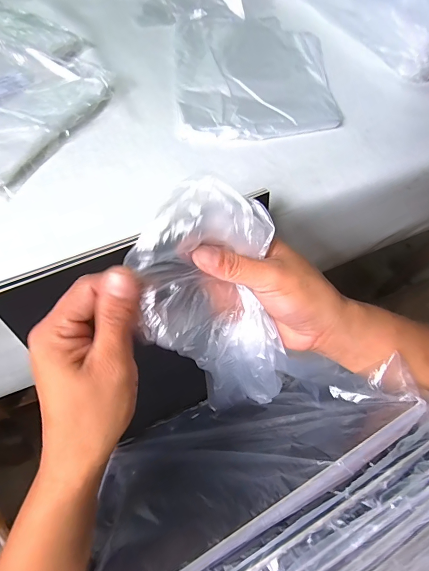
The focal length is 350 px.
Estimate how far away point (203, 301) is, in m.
0.216
